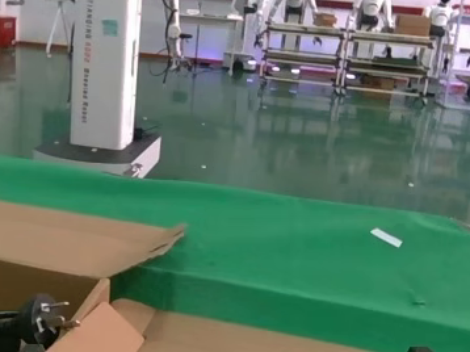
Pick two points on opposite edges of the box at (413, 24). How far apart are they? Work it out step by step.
Physical size ≈ 36.4 cm
Endpoints: (396, 22), (430, 27)
Size in the image = sqrt((430 - 396)^2 + (27 - 22)^2) = 34 px
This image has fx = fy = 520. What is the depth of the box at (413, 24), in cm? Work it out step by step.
Distance from the camera = focal length * physical size / size in the image = 520 * 36.4 / 34 = 556.7 cm
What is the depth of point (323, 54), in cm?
603.2
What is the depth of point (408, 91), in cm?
590.5
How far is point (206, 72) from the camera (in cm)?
646.7
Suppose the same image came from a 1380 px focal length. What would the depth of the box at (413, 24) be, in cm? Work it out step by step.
Distance from the camera = focal length * physical size / size in the image = 1380 * 36.4 / 34 = 1477.4 cm
